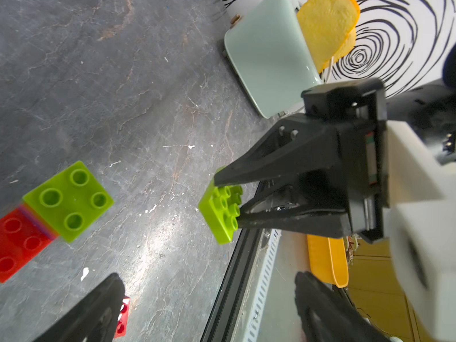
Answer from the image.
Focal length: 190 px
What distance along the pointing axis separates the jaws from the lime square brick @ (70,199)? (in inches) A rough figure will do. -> Still 1 inch.
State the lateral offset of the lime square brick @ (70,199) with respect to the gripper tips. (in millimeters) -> From here, 78 millimeters to the left.
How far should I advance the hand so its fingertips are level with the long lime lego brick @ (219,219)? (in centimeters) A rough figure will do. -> Roughly 4 centimeters.
